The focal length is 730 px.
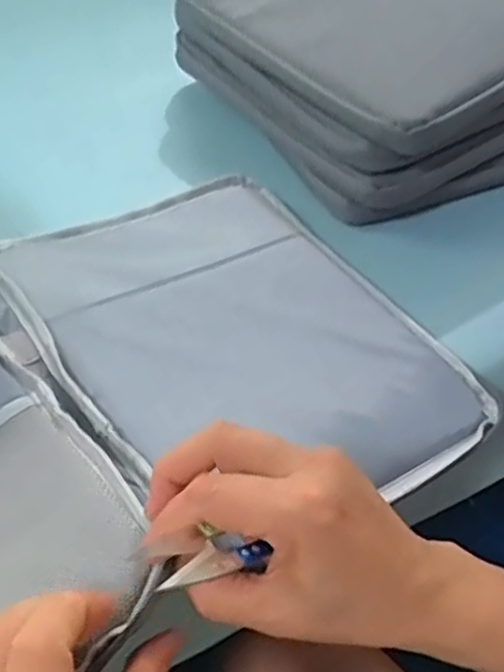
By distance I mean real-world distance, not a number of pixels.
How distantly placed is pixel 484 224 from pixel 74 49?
16.16 inches

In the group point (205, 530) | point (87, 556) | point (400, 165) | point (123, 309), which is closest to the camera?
point (205, 530)

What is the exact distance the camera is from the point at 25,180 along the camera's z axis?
1.996ft

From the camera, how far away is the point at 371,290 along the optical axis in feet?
1.62

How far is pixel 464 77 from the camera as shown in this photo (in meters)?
0.49

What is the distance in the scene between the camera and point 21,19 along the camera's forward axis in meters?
0.75

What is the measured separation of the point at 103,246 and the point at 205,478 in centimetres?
25.2

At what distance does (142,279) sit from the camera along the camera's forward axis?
473 mm

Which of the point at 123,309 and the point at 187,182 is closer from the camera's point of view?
the point at 123,309

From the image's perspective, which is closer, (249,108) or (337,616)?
(337,616)

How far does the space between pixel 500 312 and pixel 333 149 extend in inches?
7.70

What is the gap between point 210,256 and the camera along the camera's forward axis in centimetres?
49.4

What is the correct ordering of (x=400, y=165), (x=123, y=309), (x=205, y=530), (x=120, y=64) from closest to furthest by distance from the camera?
(x=205, y=530)
(x=123, y=309)
(x=400, y=165)
(x=120, y=64)

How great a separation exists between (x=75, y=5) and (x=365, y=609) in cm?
67.4

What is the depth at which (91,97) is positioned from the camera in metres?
0.66

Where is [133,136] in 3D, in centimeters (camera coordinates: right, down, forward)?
(-9.8, -16.5, 63.0)

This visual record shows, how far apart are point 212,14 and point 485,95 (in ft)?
0.73

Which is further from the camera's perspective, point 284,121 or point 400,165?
point 284,121

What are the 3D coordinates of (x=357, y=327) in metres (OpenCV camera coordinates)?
(0.068, -0.005, 0.467)

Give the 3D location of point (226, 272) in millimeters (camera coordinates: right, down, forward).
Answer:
(-16, -41, 481)

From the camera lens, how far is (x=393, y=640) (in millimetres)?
294

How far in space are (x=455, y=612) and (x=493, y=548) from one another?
0.85 meters

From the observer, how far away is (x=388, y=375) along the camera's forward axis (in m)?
0.44
